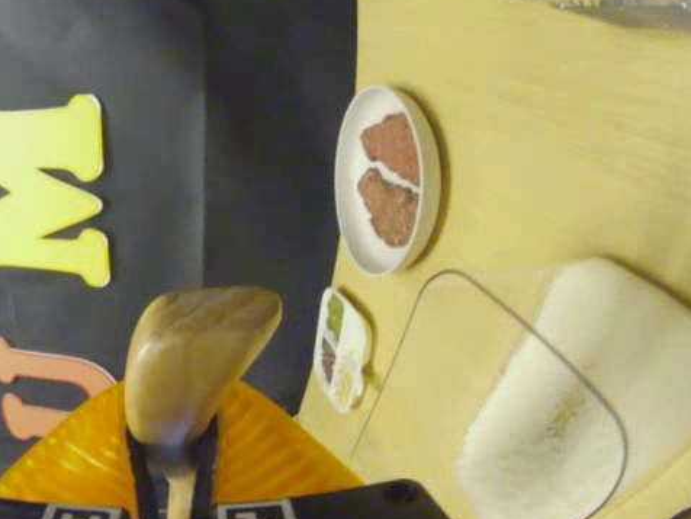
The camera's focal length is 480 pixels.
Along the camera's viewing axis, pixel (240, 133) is 26.4 inches out.
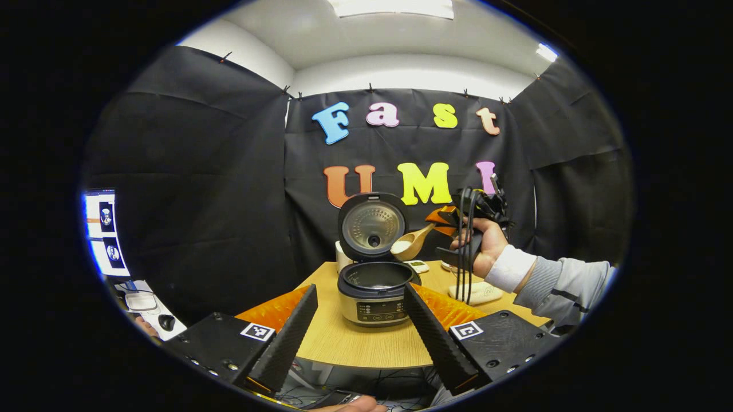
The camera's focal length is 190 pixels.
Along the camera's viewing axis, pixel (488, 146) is 37.5 inches out.
